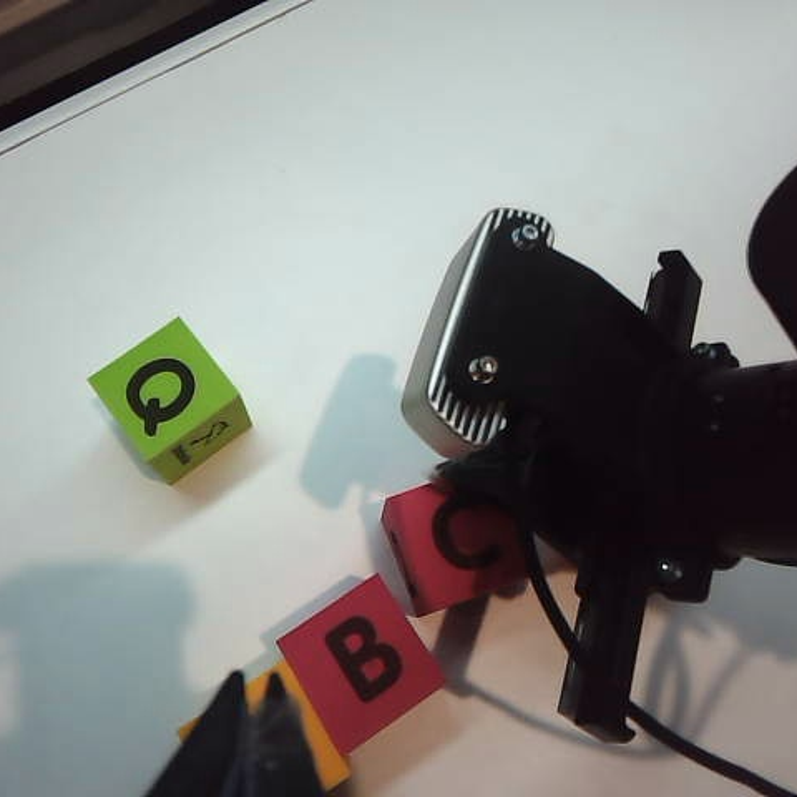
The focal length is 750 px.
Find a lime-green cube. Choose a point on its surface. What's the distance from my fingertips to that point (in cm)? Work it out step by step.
Where the fingertips would meet: at (252, 702), depth ≈ 9.5 cm
Lime-green cube: at (166, 391), depth ≈ 34.4 cm
Forward = object depth - fingertip depth = 34.4 - 9.5 = 24.9 cm
Right of the fingertips ≈ -6.4 cm
Down from the fingertips ≈ -4.2 cm
Distance = sqrt(forward^2 + right^2 + down^2) = sqrt(24.9^2 + (-6.4)^2 + (-4.2)^2) = 26.1 cm
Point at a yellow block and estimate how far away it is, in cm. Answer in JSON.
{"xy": [332, 767], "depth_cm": 29.3}
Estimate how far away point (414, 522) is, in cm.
32.0
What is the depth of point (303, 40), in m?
0.47
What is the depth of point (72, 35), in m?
0.47
